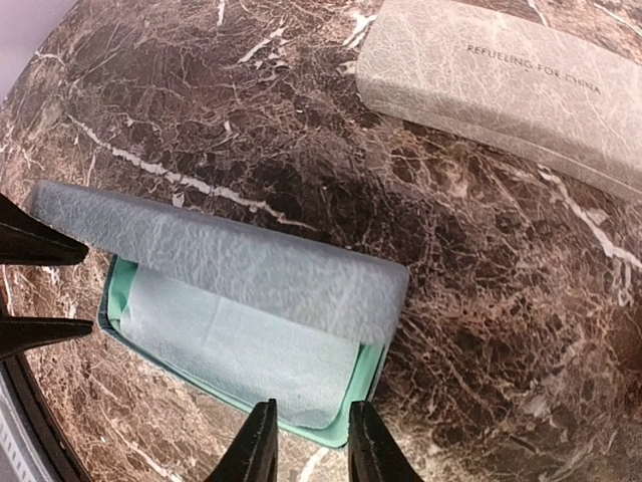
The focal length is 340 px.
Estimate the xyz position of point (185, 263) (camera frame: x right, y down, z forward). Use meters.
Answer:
(-0.034, 0.006, 0.088)

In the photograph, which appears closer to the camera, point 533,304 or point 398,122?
point 533,304

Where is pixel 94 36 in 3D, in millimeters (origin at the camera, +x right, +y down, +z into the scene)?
(-246, -233, 289)

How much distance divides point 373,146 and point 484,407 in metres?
0.137

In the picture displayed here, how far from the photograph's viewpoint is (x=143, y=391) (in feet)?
0.578

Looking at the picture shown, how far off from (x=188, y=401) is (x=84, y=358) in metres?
0.094

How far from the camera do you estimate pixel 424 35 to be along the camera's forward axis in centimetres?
13.7

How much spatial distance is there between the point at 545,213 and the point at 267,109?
0.161m

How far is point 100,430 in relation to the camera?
0.591 ft

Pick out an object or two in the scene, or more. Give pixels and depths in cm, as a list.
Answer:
- shut grey case (511, 85): 12.1 cm
- cloth (231, 346): 16.3 cm

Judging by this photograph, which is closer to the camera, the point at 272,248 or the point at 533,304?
the point at 272,248

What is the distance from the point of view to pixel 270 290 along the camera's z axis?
0.080 m

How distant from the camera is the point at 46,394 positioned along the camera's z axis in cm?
20.1

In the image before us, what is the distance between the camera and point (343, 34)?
0.190 meters

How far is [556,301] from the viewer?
0.129 m

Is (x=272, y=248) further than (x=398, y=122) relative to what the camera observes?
No

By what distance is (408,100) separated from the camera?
0.145m

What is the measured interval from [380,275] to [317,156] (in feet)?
0.376
